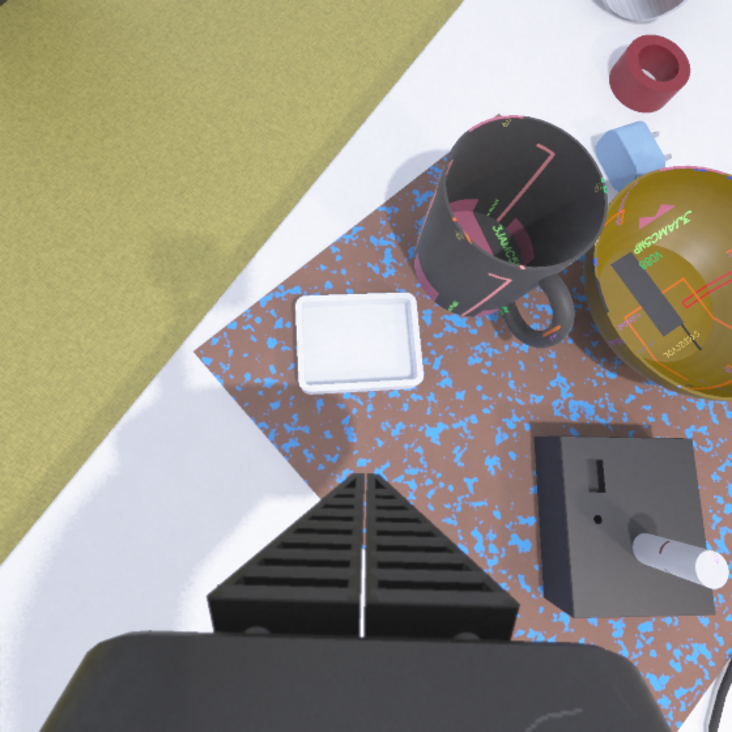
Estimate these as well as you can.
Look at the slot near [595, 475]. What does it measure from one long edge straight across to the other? 1 centimetre.
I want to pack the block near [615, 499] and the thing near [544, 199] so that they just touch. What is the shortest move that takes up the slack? 5 centimetres.
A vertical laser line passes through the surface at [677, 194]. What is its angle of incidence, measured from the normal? 60°.
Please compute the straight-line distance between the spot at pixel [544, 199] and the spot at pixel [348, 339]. 14 centimetres.
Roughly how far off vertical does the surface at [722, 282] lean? 51°.
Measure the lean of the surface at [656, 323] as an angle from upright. 90°.
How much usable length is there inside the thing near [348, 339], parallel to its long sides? 7 centimetres.
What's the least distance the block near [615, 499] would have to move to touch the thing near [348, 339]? 8 centimetres.
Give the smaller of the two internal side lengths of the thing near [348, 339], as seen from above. 5 centimetres.
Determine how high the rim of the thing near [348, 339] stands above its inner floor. 1 centimetre.
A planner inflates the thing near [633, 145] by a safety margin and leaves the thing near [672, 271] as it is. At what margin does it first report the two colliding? 2 centimetres.
